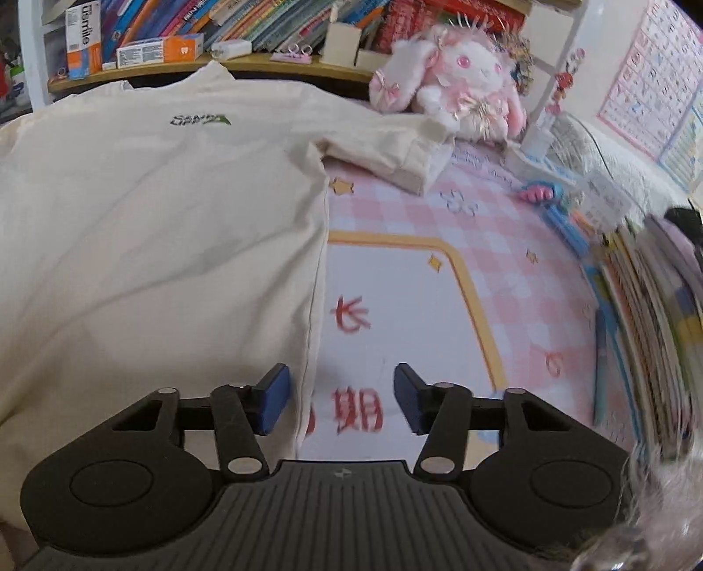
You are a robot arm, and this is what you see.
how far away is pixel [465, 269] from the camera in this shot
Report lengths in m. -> Pixel [465, 269] sits about 0.262 m away.
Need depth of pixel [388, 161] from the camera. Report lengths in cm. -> I'd estimate 30.6 cm.
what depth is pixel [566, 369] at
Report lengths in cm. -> Roughly 22.0 cm.
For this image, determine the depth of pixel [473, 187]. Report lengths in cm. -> I'd say 35.0 cm.
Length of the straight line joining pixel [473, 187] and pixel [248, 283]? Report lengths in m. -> My estimate is 0.285 m.
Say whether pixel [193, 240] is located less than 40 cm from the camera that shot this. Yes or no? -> Yes.
